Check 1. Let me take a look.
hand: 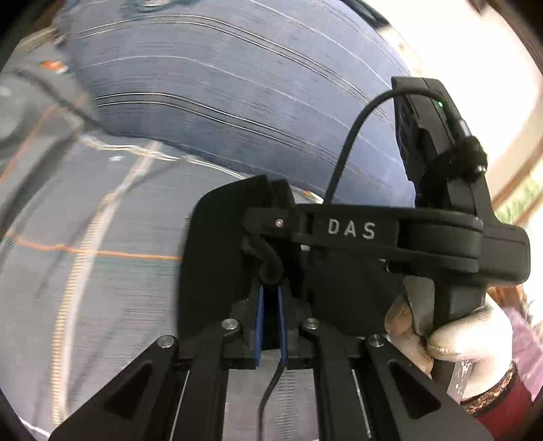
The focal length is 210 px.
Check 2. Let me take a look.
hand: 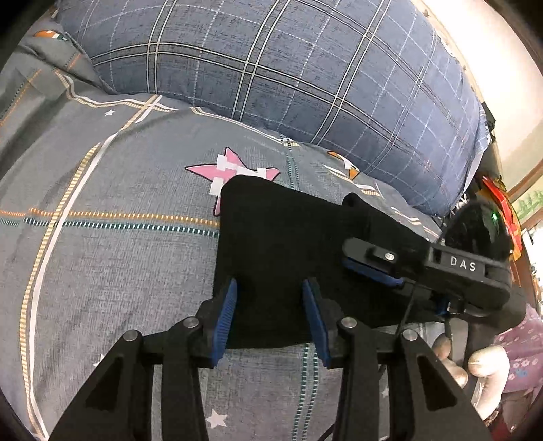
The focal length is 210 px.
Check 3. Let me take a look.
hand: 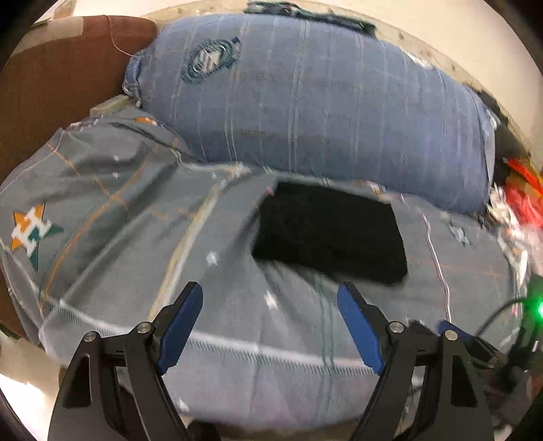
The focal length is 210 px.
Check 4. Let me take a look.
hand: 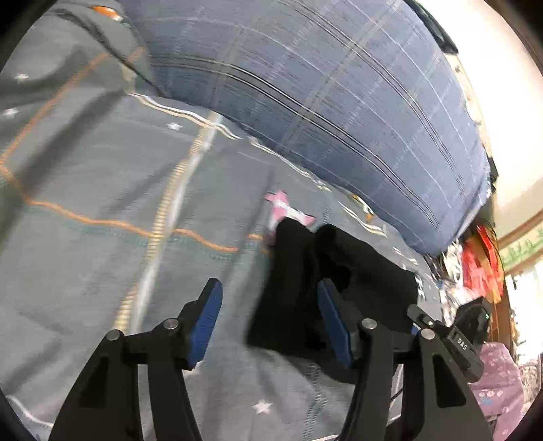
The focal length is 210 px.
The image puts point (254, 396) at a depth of five inches.
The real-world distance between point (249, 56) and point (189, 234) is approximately eleven inches.
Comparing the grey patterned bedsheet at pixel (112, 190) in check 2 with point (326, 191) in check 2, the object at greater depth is point (326, 191) in check 2.
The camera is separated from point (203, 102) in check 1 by eleven inches.
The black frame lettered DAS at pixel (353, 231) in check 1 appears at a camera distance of three inches.
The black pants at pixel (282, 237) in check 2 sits six inches from the camera.
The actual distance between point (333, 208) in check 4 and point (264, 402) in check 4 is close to twelve inches.
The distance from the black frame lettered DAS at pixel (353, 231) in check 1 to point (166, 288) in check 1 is seven inches.
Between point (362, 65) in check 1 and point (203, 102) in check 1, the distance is thirteen inches.
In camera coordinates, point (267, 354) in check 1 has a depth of seven inches.
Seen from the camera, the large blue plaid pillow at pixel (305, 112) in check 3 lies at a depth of eighteen inches.
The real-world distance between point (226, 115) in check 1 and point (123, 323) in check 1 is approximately thirteen inches.
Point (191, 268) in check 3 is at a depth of ten inches.
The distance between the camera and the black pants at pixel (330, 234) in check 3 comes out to ten inches.
